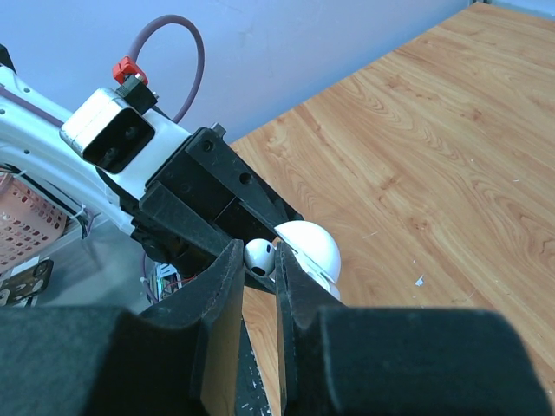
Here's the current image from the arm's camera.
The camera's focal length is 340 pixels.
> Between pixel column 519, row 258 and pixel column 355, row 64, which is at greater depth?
Pixel column 355, row 64.
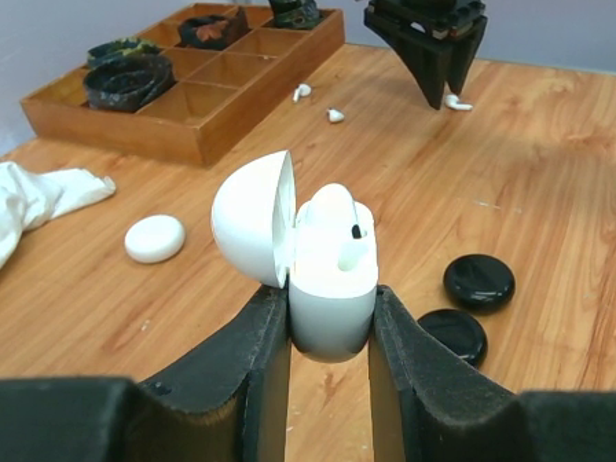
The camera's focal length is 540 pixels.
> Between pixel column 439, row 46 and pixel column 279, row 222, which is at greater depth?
Pixel column 439, row 46.
